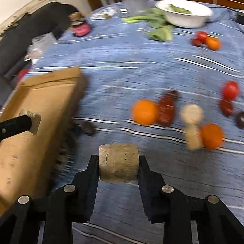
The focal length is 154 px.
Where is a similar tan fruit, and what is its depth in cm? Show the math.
Position in the image: (118, 163)
Endpoints: (98, 163), (139, 163)
Apparent span = 139 - 98 = 41 px
Real span ≈ 3.0 cm
Distance = focal length × real span / apparent span = 154 × 3.0 / 41 = 11.3 cm
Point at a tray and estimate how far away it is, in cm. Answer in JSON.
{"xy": [48, 107], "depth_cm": 30.5}
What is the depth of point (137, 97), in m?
0.251
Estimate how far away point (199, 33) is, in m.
0.270
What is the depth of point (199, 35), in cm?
27.0
